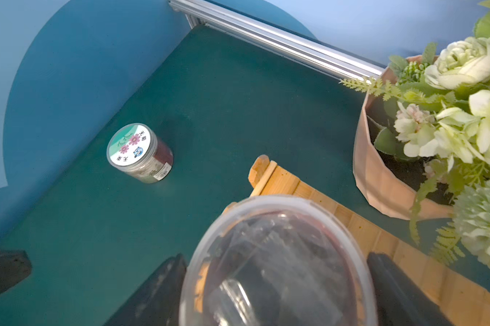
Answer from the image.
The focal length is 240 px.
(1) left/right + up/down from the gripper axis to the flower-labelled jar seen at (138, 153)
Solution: 0.229 meters to the left; 0.130 meters down
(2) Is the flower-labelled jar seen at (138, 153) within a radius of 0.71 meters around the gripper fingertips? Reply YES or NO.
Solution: YES
